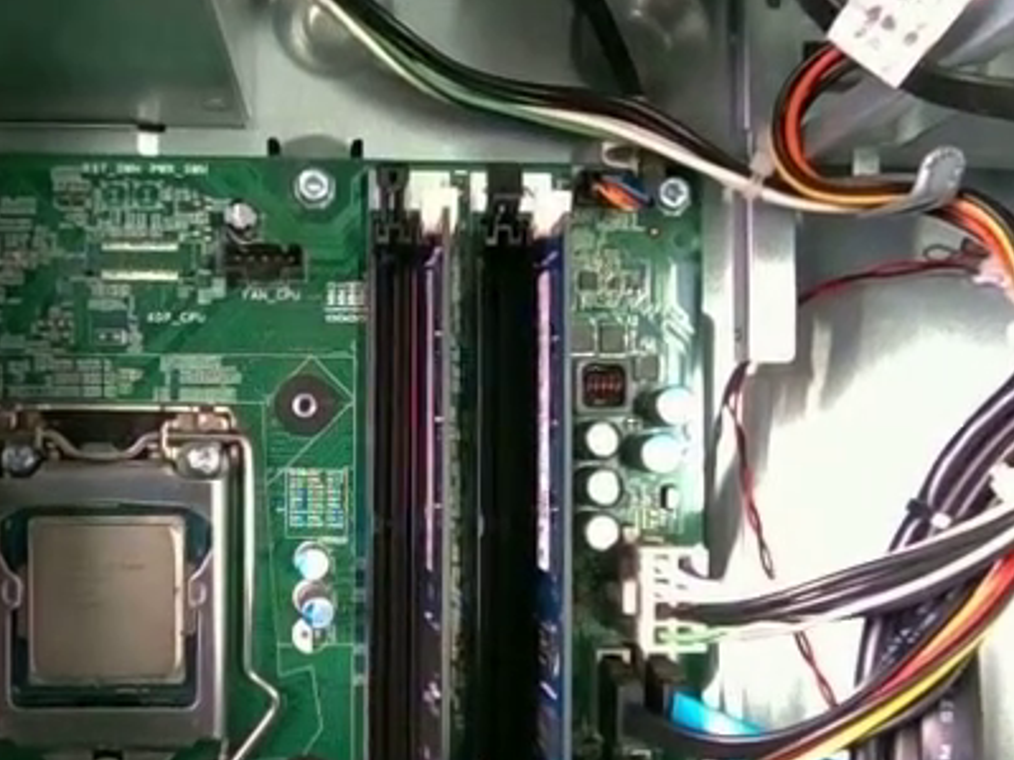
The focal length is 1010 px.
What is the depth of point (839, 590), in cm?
15.8
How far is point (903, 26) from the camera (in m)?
0.135
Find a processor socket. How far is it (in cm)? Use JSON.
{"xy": [102, 573], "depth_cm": 19.3}
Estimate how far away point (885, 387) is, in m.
0.221
